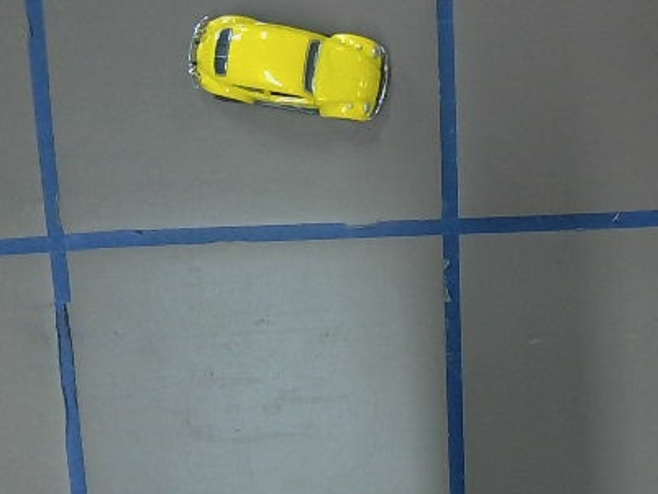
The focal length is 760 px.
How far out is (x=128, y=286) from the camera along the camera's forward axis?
1.591 feet

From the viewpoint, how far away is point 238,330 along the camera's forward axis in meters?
0.482

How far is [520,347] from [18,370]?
12.42 inches

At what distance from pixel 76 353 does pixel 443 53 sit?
0.293 meters

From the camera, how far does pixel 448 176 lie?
1.514 feet

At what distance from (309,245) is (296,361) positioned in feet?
0.243

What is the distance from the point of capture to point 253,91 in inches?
17.89

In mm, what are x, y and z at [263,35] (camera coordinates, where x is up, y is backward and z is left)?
(121, -445, 37)

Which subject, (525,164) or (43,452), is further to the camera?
(43,452)

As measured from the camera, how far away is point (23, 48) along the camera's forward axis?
0.477 m

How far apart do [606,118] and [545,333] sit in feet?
0.450

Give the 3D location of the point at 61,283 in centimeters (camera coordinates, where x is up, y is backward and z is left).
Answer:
(-2.3, -48.8, 16.4)

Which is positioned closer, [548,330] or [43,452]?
[548,330]

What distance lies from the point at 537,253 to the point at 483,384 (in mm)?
90

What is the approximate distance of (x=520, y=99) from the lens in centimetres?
45.3

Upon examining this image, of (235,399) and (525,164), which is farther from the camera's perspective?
(235,399)

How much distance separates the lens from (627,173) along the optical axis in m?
0.451

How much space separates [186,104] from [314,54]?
8.6cm

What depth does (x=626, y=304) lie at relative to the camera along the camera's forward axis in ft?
1.503

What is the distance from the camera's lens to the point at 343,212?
46.9 cm

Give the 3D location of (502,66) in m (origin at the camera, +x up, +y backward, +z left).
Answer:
(0.109, -0.452, -0.104)
